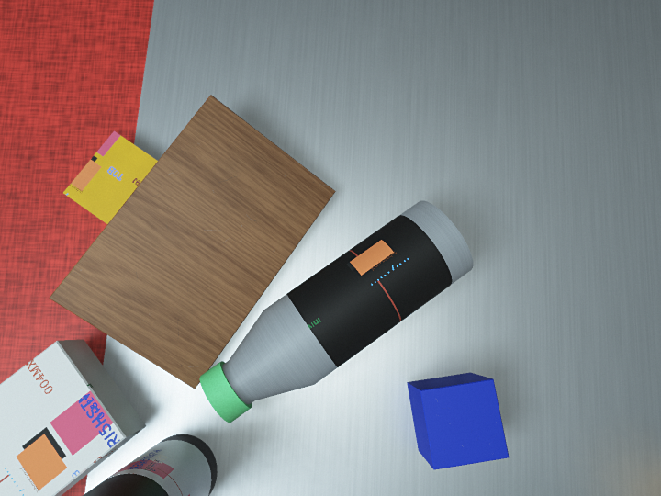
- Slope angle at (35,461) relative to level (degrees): 0
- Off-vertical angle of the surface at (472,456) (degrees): 90
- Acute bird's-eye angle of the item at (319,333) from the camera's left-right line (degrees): 35
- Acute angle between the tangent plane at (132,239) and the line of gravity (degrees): 74
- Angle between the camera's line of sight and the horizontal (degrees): 80
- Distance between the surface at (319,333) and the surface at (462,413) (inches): 3.3
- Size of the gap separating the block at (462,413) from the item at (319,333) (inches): 1.3
